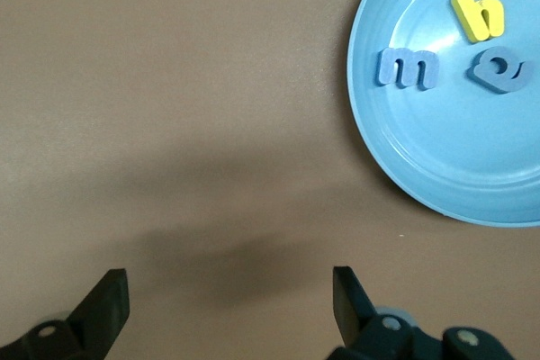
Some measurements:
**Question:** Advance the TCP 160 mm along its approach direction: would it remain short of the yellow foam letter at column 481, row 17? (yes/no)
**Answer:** no

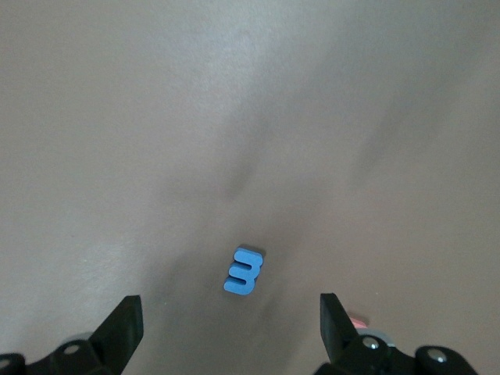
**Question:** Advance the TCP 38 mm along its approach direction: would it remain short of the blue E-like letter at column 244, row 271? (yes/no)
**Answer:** yes

